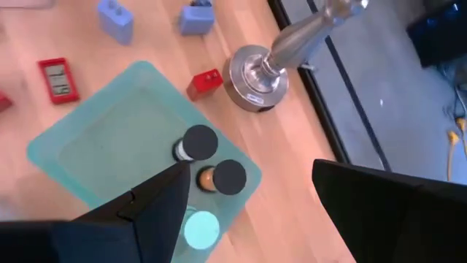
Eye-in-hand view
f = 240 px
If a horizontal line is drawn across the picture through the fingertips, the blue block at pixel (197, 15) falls above it.
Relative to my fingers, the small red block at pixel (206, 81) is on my left.
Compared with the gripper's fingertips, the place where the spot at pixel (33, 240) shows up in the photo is lower.
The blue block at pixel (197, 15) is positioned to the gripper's left.
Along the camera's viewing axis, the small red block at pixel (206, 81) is 15.0 inches out.
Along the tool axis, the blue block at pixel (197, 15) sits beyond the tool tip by 14.0 inches.
